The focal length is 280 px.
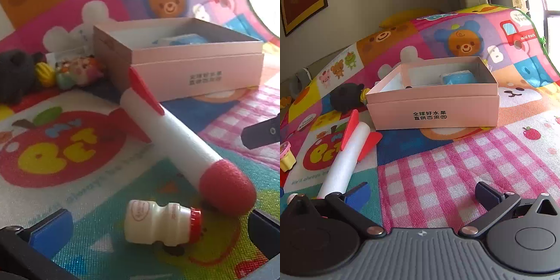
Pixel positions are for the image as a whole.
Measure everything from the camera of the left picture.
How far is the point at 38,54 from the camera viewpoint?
37.8 cm

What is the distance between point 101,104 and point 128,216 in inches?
8.46

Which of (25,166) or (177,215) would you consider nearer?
(177,215)

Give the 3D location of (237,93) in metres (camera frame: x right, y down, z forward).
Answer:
(0.131, -0.063, 0.355)

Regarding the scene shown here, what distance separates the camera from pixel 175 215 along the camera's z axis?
13.7 cm

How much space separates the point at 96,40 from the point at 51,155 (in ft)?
0.84

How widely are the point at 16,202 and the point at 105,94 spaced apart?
205mm

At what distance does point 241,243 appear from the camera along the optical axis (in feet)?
0.52

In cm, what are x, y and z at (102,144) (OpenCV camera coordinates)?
(-3.6, 0.5, 26.3)

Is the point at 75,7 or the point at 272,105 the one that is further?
the point at 75,7

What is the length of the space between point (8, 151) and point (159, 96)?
0.18 meters

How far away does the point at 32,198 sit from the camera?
203mm

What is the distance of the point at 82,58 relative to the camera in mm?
381

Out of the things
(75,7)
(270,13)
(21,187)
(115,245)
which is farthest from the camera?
(270,13)

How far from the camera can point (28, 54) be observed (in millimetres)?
352

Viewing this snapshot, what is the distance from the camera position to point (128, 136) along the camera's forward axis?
0.27 metres

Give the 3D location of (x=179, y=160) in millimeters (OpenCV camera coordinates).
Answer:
(30, 16, 207)

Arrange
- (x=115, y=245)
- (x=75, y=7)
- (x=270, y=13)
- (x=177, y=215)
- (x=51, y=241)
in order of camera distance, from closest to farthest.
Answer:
1. (x=51, y=241)
2. (x=177, y=215)
3. (x=115, y=245)
4. (x=75, y=7)
5. (x=270, y=13)

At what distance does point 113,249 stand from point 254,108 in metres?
0.24

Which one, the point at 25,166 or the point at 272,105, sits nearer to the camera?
the point at 25,166

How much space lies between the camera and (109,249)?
6.38 inches

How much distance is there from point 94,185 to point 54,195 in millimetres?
32

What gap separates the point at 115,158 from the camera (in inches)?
9.58
